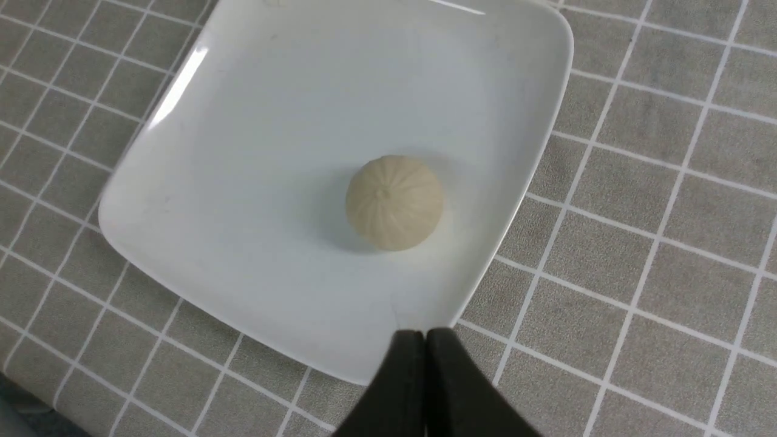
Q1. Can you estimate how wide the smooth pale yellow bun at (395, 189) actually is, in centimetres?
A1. I'd estimate 5.1 cm.

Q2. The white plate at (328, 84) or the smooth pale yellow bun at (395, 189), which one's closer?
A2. the smooth pale yellow bun

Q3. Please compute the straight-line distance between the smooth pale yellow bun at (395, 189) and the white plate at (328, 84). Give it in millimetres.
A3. About 112 mm, straight-line.

